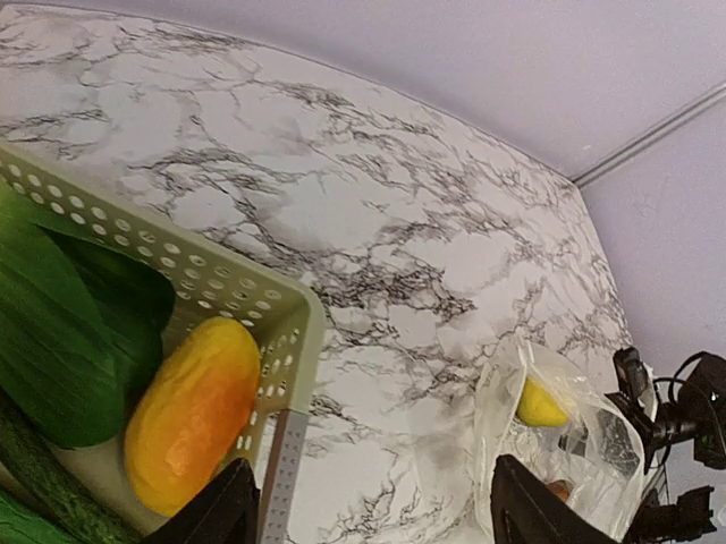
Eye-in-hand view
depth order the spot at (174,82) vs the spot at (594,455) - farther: The spot at (594,455)
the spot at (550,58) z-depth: 49.3cm
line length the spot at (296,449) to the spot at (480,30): 53.7cm
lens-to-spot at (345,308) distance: 31.3cm
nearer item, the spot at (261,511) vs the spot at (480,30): The spot at (261,511)
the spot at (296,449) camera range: 16.3cm
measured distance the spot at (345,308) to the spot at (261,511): 18.8cm
